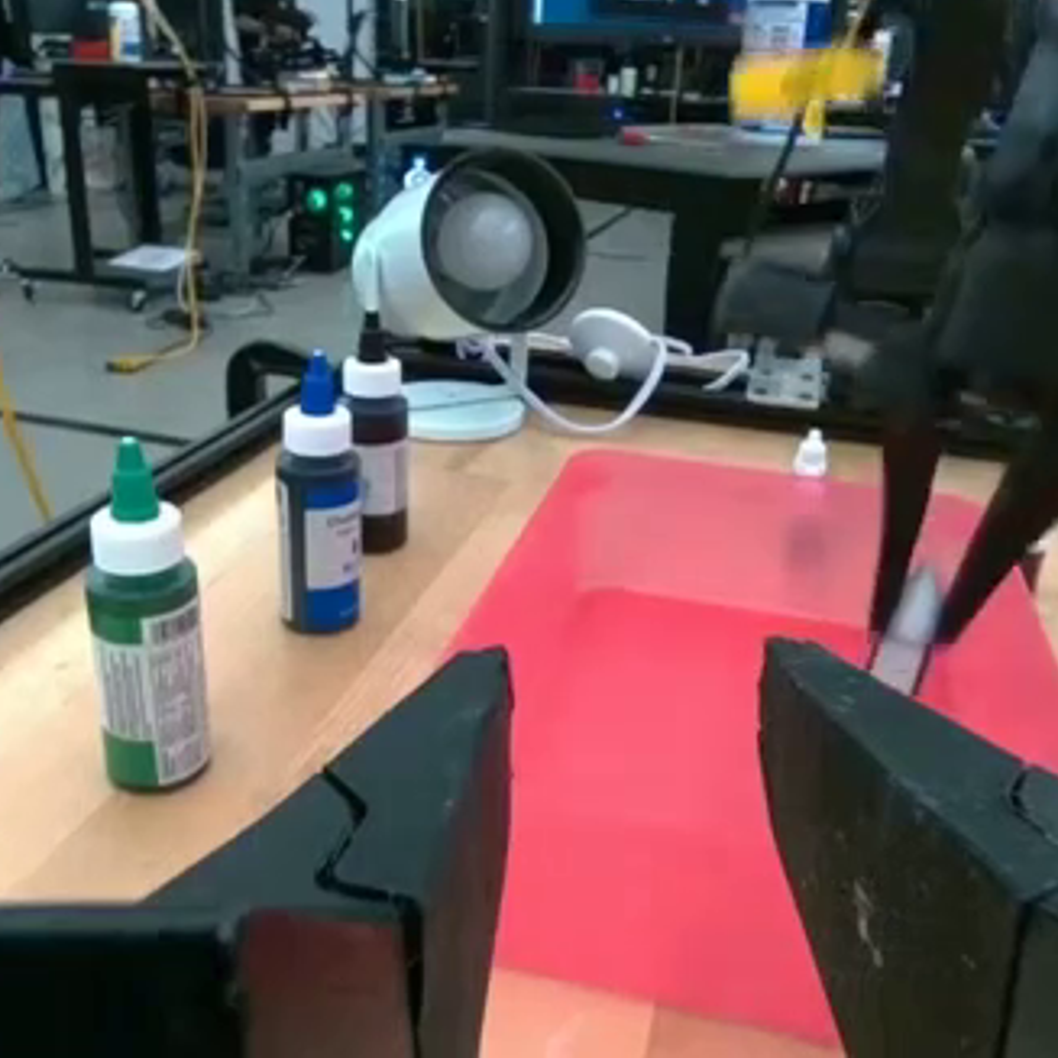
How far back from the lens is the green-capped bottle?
About 12.6 in.
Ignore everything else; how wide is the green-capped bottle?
About 1.3 in, judging by the image.
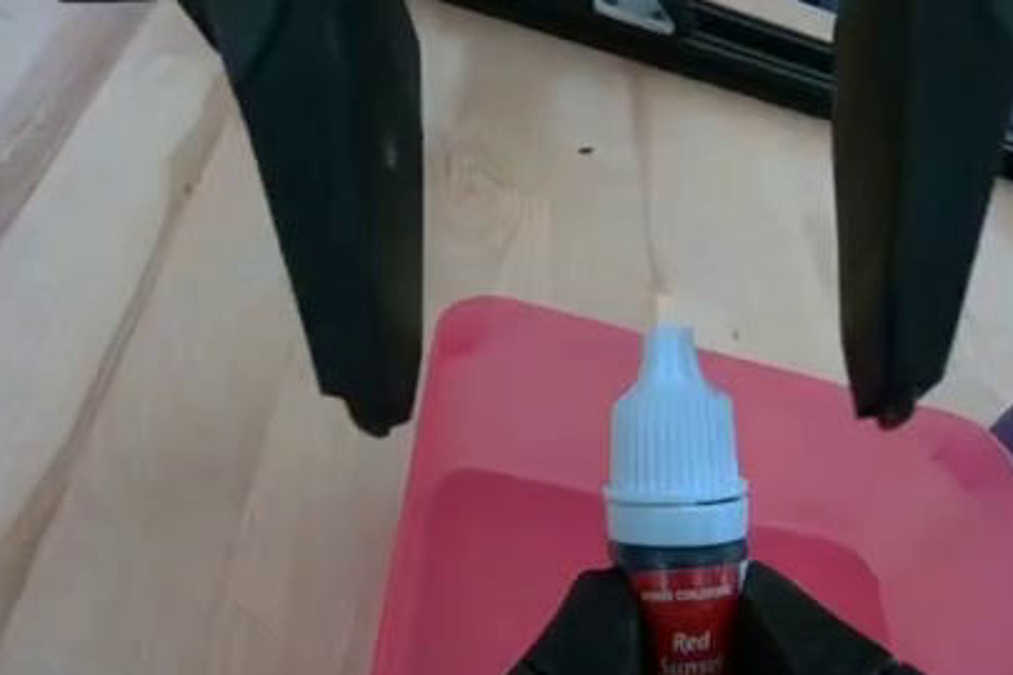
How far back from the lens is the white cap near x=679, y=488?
About 3.7 in.
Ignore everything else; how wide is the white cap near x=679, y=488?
About 0.6 in, judging by the image.
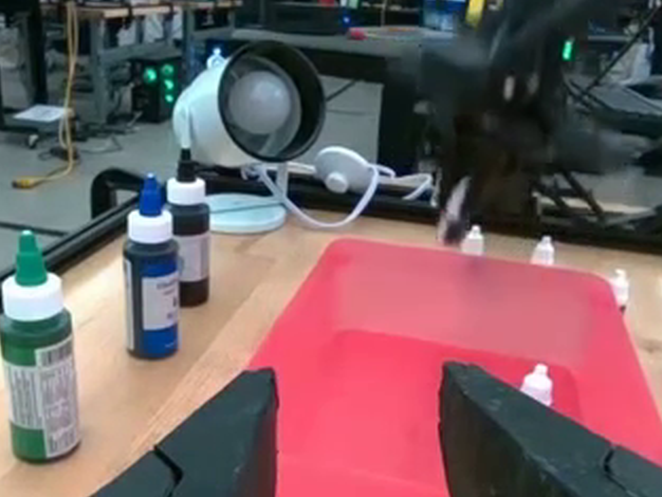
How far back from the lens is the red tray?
About 18.5 in.
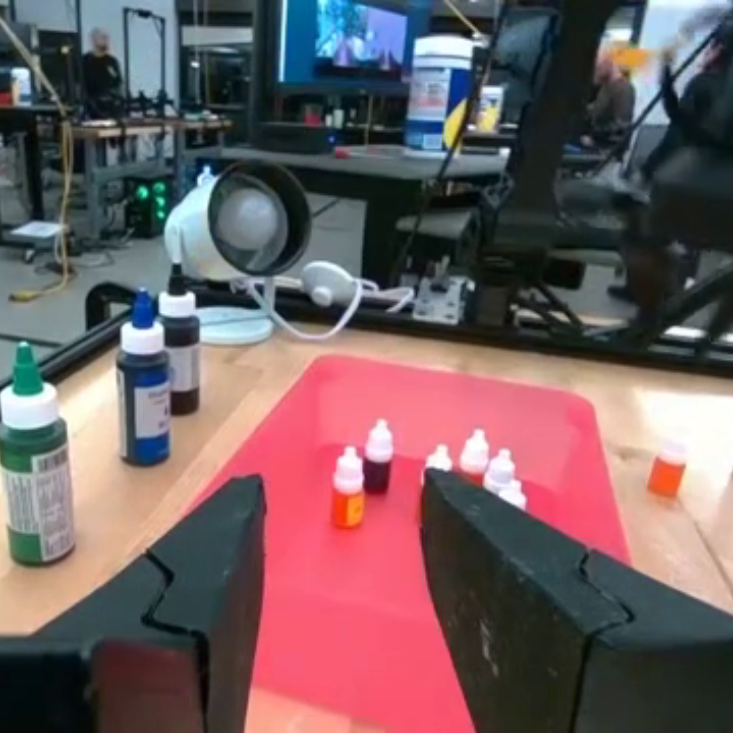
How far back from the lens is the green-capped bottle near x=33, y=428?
About 12.6 in.
